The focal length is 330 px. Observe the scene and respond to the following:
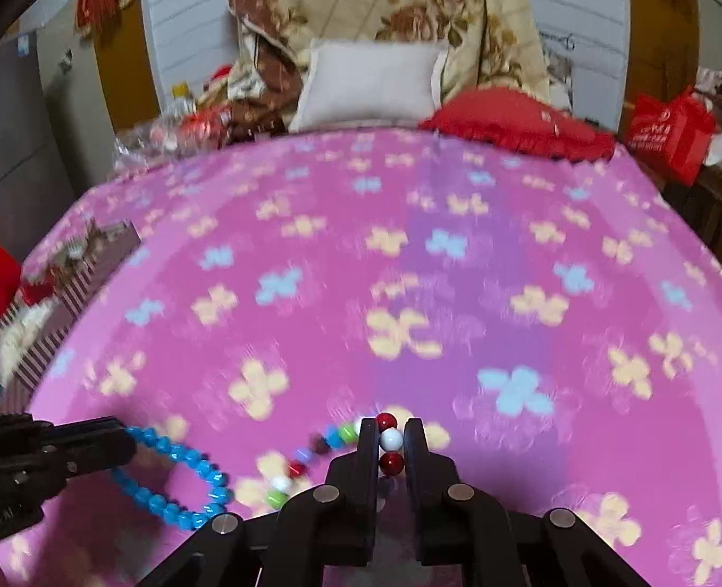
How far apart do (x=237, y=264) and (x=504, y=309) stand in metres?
0.23

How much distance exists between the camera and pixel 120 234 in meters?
0.34

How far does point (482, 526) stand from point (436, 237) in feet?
0.84

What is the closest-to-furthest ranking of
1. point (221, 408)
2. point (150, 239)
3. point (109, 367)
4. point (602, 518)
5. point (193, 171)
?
point (602, 518)
point (221, 408)
point (109, 367)
point (150, 239)
point (193, 171)

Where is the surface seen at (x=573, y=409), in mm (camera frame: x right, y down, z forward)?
(121, 62, 150)

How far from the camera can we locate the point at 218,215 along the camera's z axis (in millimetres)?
392

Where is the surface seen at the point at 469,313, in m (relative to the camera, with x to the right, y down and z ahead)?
(0.073, 0.012, 0.215)

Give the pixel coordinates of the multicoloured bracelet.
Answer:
(322, 453)

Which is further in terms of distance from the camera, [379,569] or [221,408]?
[221,408]

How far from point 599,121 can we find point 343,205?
112.8 centimetres

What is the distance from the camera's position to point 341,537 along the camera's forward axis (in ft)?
0.20

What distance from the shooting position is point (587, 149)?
1.508ft

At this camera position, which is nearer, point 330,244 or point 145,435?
point 145,435

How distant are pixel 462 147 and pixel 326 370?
0.48m

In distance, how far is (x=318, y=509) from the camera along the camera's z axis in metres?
0.07

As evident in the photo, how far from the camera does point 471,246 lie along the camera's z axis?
0.28 metres

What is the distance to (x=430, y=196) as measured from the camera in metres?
0.36

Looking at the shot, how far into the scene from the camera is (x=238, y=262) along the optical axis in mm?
295
